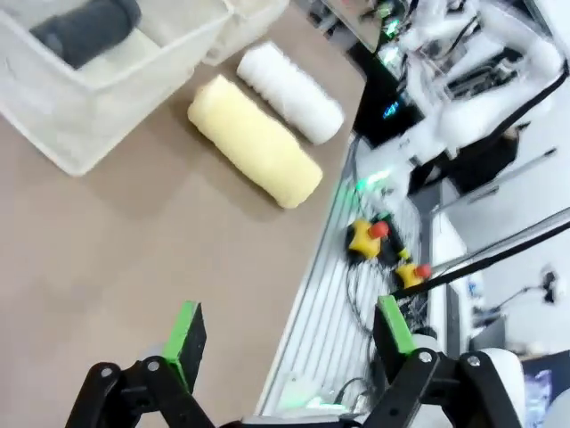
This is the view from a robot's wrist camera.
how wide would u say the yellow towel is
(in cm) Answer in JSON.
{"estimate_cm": 8.4}
